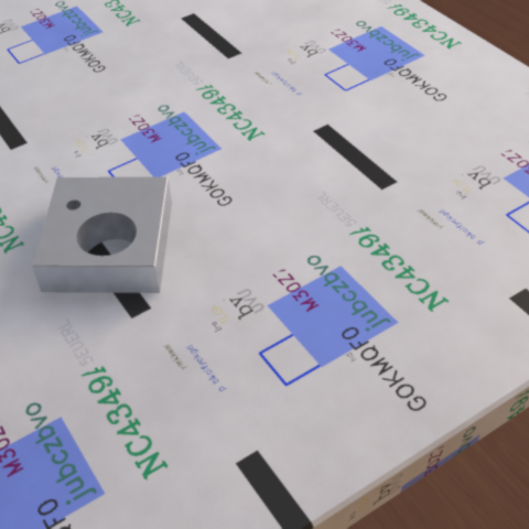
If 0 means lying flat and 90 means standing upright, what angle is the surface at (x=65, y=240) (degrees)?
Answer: 0
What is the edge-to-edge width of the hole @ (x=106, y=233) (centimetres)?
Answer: 3.3
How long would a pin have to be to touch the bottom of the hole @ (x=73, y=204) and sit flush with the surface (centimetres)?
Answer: 0.6
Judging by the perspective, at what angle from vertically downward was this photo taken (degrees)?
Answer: 42
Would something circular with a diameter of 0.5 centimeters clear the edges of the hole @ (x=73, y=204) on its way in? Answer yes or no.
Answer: Yes
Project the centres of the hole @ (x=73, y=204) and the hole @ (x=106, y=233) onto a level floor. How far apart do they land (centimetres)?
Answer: 3.2
